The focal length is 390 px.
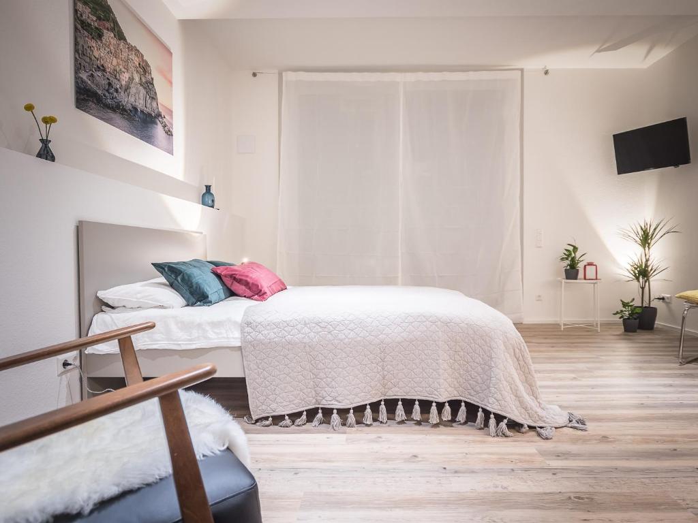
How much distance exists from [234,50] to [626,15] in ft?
12.4

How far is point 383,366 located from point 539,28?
371 cm

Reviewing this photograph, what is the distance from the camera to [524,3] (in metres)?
3.07

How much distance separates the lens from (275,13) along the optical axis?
10.4 feet

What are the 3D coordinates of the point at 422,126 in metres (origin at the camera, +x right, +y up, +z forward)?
(0.87, 1.61, 4.62)

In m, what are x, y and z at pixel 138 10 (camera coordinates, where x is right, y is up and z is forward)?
(-1.48, 1.76, 2.72)

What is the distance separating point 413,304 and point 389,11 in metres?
2.49

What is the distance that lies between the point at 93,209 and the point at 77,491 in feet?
5.37

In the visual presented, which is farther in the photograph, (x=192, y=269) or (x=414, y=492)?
(x=192, y=269)

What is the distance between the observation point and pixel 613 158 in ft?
15.3

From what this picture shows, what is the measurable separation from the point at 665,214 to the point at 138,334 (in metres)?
5.35

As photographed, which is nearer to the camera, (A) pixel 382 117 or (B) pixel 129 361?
(B) pixel 129 361

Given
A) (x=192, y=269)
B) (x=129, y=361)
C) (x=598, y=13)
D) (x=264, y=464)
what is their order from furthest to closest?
(x=598, y=13) → (x=192, y=269) → (x=264, y=464) → (x=129, y=361)

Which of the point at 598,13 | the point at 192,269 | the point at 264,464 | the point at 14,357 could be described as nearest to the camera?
the point at 14,357

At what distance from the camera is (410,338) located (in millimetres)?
1997

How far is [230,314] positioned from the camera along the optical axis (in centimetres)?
206

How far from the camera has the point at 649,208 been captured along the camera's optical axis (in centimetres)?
462

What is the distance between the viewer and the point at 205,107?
154 inches

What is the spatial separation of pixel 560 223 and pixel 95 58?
4.77m

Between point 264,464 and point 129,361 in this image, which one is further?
point 264,464

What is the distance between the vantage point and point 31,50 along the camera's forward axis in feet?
5.97

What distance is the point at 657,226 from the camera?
4.40m

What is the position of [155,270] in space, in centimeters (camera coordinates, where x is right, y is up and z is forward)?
(-128, -6, 258)
